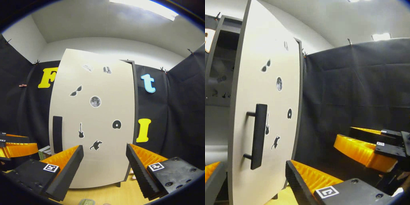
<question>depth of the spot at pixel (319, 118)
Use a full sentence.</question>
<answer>From the lens, the spot at pixel (319, 118) is about 122 cm away.</answer>
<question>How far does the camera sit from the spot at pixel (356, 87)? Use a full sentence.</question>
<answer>The depth of the spot at pixel (356, 87) is 115 cm.</answer>
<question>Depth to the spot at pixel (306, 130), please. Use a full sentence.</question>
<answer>Along the camera's viewing axis, the spot at pixel (306, 130) is 123 cm out.</answer>
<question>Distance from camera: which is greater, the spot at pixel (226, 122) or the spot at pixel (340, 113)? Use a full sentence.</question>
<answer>In terms of distance to the camera, between the spot at pixel (226, 122) and the spot at pixel (340, 113) the larger belongs to the spot at pixel (340, 113).</answer>
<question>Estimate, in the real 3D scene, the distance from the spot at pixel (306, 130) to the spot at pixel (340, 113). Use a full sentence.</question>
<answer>Between the spot at pixel (306, 130) and the spot at pixel (340, 113), the distance is 38 cm.</answer>
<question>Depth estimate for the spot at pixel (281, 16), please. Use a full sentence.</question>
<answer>The depth of the spot at pixel (281, 16) is 132 cm.</answer>
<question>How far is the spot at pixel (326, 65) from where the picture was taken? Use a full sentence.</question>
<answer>The range from the camera to the spot at pixel (326, 65) is 126 cm.</answer>
